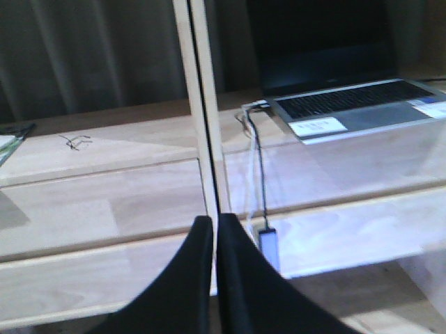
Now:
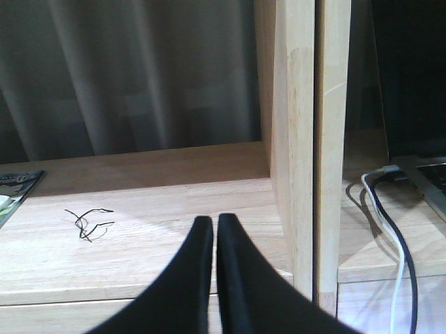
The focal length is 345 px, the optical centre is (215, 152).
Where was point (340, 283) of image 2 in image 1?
[224, 153]
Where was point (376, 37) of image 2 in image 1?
[251, 23]
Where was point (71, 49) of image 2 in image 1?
[49, 37]
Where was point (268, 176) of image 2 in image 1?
[191, 113]
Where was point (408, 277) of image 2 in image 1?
[256, 144]
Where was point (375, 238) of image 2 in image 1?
[245, 132]
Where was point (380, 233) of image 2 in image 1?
[248, 130]
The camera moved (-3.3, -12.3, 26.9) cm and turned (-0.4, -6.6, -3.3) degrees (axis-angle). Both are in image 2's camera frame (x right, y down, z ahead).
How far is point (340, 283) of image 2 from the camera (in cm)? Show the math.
Match in image 1: (224, 153)
Lens distortion: small
With the camera's turn undone = (224, 153) rotated by (0.4, 6.6, 3.3) degrees = (264, 152)
Shift in y = 152 − 283 = -131 px
Pixels from centre = 152 − 152 = 0 px
Depth = (focal length × move down − pixels from centre × move ahead) / shift = (345 × (-12.3) − 0 × 26.9) / (-131) = (-4243.5 − 0) / (-131) = -4243.5 / (-131) = 32.4 cm
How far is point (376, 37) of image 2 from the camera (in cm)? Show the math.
Match in image 1: (251, 23)
Lens distortion: small
With the camera's turn undone = (251, 23) rotated by (0.4, 6.6, 3.3) degrees = (300, 21)
Shift in x = 300 − 376 = -76 px
Pixels from centre = 300 − 215 = 85 px
Depth = (focal length × move right − pixels from centre × move ahead) / shift = (345 × (-3.3) − 85 × 26.9) / (-76) = (-1138.5 − 2286.5) / (-76) = -3425 / (-76) = 45.1 cm
